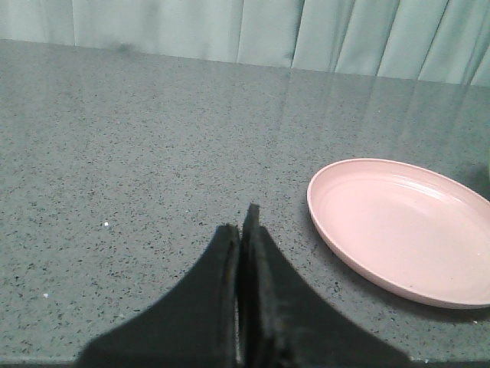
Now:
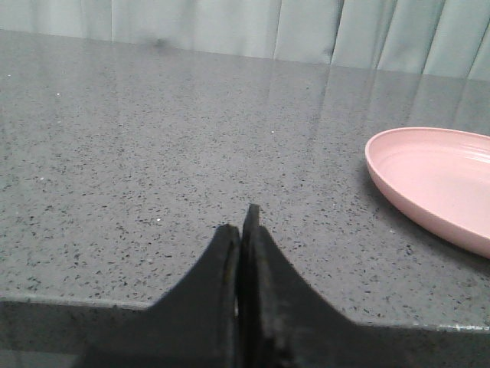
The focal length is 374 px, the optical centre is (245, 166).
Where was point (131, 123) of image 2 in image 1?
[99, 156]
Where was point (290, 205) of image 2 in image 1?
hidden
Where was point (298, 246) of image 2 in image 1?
hidden
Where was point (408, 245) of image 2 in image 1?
[336, 282]
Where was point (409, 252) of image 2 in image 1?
[336, 289]
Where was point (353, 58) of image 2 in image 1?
[313, 61]
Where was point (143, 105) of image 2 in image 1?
[110, 132]
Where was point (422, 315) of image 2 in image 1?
hidden
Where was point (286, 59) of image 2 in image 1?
[249, 62]
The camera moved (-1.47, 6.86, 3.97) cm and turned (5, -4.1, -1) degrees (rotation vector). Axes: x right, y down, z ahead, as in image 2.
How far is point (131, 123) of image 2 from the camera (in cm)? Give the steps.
Match in image 1: (99, 156)
Lens distortion: small
With the camera's turn undone = (99, 156) rotated by (-5, 4.1, 1) degrees = (129, 186)
Parallax in y = 186 - 123 = 63 px
Pixels from centre = 186 - 166 = 20 px
Depth = (focal length · move down - pixels from centre · move ahead) / parallax = (374 · 6.86 - 20 · 3.97) / 63 = (2565.64 - 79.4) / 63 = 2486.24 / 63 = 39.5 cm
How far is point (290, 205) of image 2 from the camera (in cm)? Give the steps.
Match in image 1: hidden, so can't triangulate
Estimated depth ≈ 27.8 cm
